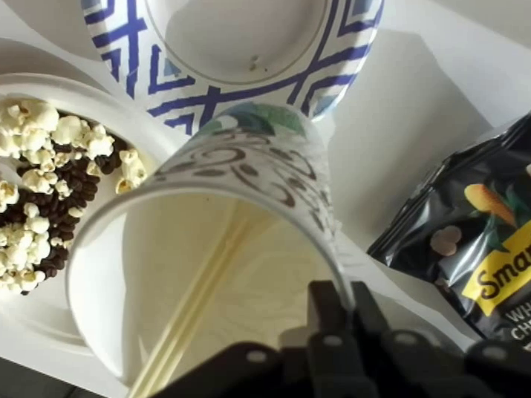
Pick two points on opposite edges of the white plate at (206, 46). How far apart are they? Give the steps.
True span: about 13.5 cm
Edges: (103, 59), (364, 59)
Span in pixels = 364 - 103 = 261 px
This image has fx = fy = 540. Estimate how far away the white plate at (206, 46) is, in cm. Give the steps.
Depth = focal length * true span / span in pixels = 540 * 13.5 / 261 = 27.9 cm
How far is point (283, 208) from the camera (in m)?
0.15
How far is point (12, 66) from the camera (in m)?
0.34
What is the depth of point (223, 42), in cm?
30.8
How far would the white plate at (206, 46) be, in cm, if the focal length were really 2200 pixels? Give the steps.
Depth = focal length * true span / span in pixels = 2200 * 13.5 / 261 = 113.8 cm
